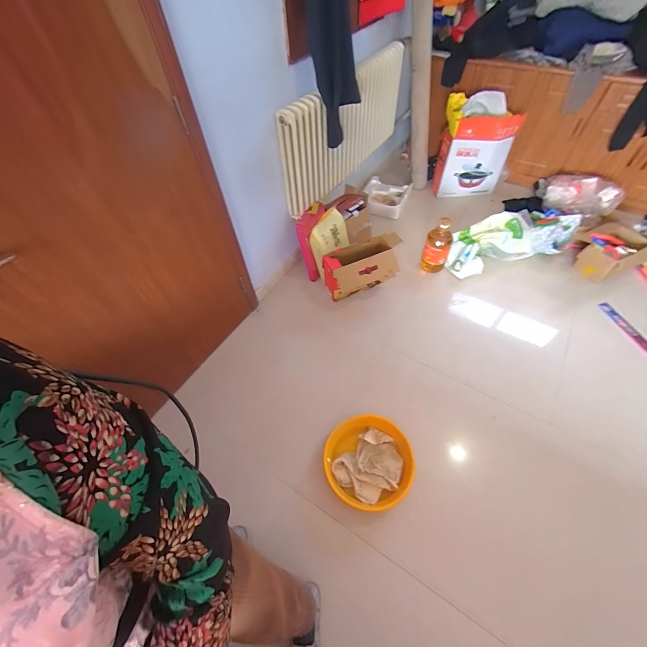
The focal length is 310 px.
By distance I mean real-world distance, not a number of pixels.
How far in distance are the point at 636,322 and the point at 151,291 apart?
2.30 meters

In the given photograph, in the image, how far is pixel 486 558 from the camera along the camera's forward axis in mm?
1370

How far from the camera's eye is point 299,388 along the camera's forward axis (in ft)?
5.83

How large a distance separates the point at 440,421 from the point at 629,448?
0.86 metres

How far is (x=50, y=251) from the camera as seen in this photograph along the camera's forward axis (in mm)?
866

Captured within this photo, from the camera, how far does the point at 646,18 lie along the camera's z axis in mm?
1618

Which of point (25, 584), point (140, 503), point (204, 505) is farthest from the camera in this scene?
point (204, 505)

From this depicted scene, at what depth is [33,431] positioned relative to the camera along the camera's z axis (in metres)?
0.17

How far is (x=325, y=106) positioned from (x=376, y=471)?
5.098 feet

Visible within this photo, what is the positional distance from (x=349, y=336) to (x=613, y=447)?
139.8cm

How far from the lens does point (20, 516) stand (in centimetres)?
15.7

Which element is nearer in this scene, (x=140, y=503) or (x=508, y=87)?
(x=140, y=503)

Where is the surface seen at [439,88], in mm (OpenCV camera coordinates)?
(770, -1566, 2061)

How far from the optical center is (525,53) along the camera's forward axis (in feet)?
5.99

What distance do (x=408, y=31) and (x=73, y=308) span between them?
2.16 metres

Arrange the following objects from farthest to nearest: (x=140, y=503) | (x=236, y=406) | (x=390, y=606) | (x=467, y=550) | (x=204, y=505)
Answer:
(x=236, y=406), (x=467, y=550), (x=390, y=606), (x=204, y=505), (x=140, y=503)

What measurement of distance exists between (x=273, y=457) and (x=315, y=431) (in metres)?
0.25

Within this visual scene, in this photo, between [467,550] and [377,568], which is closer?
[377,568]

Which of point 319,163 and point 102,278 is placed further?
point 319,163

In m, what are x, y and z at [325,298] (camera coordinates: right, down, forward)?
(0.013, -0.145, 1.820)

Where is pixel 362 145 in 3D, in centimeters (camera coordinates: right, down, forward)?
(22.7, -102.9, 179.0)

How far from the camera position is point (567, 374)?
5.450ft

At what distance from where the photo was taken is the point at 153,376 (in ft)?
4.38
